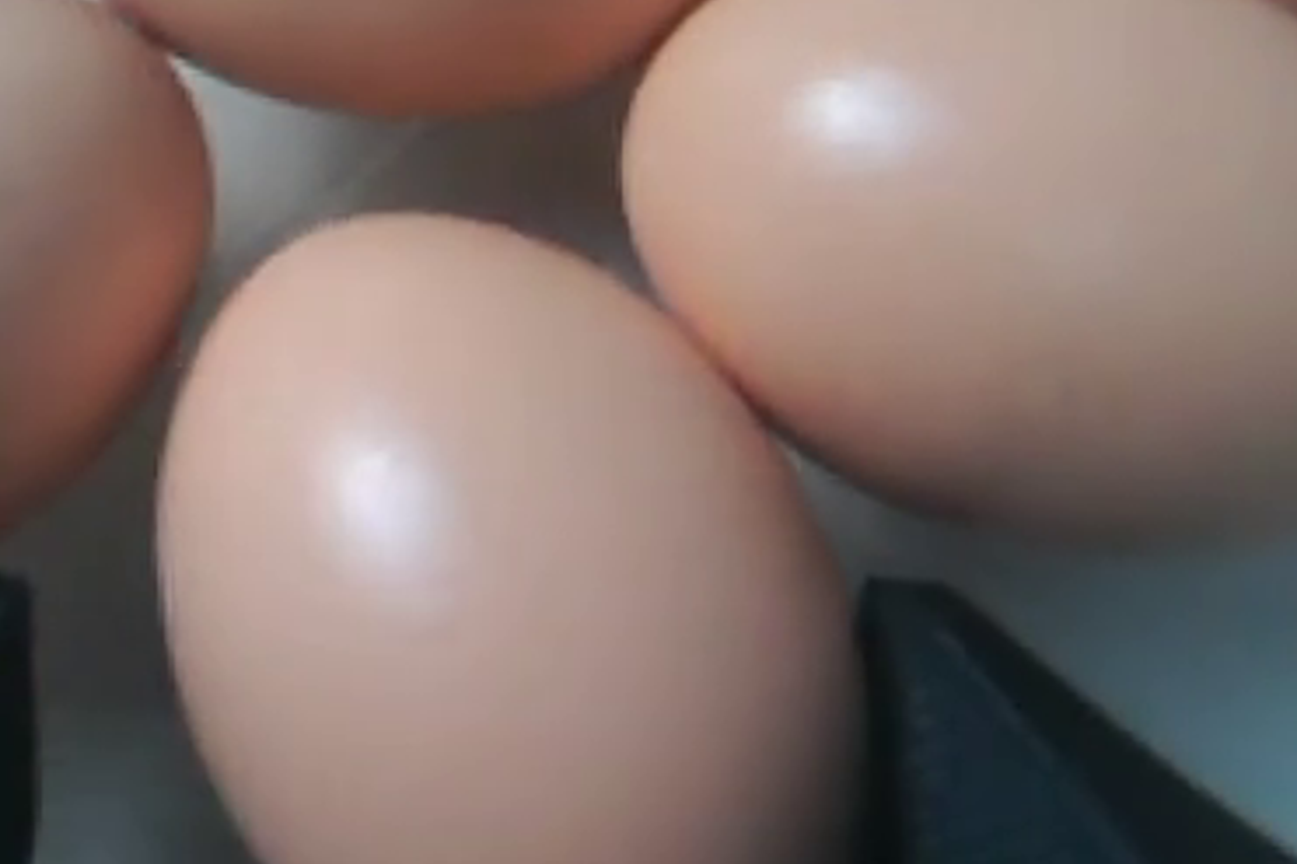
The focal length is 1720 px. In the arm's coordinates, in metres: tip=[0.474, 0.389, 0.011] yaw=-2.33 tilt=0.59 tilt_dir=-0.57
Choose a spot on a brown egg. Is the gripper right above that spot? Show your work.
Brown egg: pixel (512, 606)
Where the gripper would land: (448, 698)
Offset right in the picture ≈ 0.006 m
Offset up in the picture ≈ 0.006 m
Picture right, in the arm's axes = (cos(yaw), sin(yaw)) = (cos(-2.33), sin(-2.33)) = (-0.688, -0.725)
Picture up, in the arm's axes = (-sin(yaw), cos(yaw)) = (0.725, -0.688)
Move = offset right × picture right + offset up × picture up = 0.006 × (-0.688, -0.725) + 0.006 × (0.725, -0.688) = (0.000, -0.008) m
Target = tip + move = (0.474, 0.389) + (0.000, -0.008) = (0.474, 0.381) m
Distance to move = √(0.000² + (-0.008)²) = 0.008 m
Lined up (within 0.02 m)? 0.008 < 0.02, so yes
